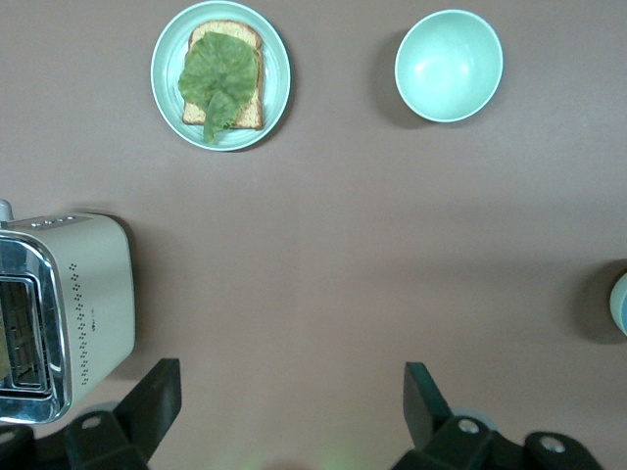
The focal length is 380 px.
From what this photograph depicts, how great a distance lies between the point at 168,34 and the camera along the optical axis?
526 millimetres

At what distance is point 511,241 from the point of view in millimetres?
572

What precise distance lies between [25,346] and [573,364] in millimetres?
800

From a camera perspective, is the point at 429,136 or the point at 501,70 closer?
the point at 501,70

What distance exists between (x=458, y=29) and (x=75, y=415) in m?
0.879

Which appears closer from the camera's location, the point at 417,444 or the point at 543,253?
the point at 417,444

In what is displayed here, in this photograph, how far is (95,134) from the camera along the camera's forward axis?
0.579 m

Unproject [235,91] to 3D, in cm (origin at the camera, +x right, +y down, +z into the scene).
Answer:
(-11.2, -20.4, 52.3)

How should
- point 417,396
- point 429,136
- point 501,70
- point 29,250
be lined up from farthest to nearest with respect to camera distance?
point 429,136
point 501,70
point 29,250
point 417,396

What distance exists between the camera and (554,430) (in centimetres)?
62.8

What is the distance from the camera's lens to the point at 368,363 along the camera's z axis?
24.66 inches

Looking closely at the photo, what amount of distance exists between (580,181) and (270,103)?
1.523 ft

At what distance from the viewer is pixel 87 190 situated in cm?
59.7

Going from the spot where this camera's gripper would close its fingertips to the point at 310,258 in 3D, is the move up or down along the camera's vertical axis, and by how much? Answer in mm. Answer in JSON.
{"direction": "up", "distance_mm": 33}

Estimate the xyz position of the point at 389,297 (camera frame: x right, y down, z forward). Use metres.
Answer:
(0.115, 0.092, 0.601)

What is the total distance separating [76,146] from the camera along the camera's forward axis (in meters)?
0.584

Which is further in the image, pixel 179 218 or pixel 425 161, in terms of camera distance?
pixel 179 218

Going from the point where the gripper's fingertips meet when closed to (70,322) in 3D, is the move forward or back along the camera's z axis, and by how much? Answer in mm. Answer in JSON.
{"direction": "forward", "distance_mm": 301}

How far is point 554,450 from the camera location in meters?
0.092

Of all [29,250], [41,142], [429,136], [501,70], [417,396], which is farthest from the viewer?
[41,142]

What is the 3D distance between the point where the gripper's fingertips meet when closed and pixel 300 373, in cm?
50.2

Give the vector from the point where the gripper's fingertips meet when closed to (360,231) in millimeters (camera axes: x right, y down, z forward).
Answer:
(77, -74, 419)

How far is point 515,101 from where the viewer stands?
0.533 meters

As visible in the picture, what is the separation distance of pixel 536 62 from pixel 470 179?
0.179 metres

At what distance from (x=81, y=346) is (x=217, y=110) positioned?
1.181 ft

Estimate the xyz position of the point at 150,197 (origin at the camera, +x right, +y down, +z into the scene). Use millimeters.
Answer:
(-261, -66, 594)

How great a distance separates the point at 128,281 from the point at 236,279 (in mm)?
167
